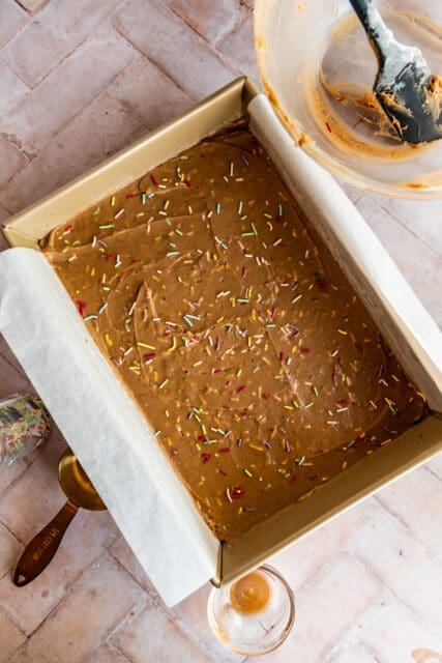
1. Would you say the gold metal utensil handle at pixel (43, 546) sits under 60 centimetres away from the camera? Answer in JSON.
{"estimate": false}
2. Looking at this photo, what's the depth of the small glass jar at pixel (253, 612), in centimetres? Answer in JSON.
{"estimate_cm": 80.7}
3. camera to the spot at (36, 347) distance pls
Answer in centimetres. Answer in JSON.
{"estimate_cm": 73.4}
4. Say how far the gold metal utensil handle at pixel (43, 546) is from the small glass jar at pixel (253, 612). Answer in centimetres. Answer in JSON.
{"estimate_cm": 16.6}
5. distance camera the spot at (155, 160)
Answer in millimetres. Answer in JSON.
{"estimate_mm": 772}
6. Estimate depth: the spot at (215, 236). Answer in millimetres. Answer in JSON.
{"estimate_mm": 773}
